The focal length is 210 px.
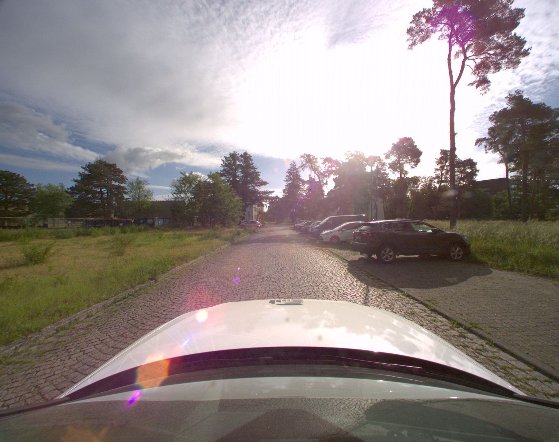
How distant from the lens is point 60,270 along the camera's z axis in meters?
6.41

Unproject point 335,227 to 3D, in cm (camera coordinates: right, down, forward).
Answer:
(388, 54, 1555)

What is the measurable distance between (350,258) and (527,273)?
490 centimetres

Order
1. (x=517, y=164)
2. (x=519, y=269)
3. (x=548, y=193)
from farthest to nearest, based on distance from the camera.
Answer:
(x=548, y=193) → (x=517, y=164) → (x=519, y=269)

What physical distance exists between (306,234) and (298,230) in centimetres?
825

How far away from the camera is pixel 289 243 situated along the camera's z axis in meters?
14.1

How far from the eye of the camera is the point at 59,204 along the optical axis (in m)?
60.9

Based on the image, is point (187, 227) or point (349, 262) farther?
point (187, 227)

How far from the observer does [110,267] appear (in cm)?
676

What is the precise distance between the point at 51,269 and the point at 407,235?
1191 cm

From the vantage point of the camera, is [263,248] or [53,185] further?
[53,185]

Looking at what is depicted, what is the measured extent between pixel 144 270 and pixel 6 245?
48.0 ft

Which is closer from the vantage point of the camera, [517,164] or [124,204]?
[517,164]

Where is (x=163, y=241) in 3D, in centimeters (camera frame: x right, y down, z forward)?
(-786, 143, 1368)

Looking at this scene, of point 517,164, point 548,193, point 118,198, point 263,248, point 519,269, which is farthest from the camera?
point 548,193

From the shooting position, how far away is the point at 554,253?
6.02 meters

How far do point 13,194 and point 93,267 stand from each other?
290ft

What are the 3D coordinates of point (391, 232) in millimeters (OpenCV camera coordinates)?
(3974, 466, 7706)

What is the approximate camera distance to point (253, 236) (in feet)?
67.9

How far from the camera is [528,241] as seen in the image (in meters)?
7.79

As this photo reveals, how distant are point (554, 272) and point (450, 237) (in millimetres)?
2548

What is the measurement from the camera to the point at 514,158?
36.5 m

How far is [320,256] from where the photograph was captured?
30.3ft
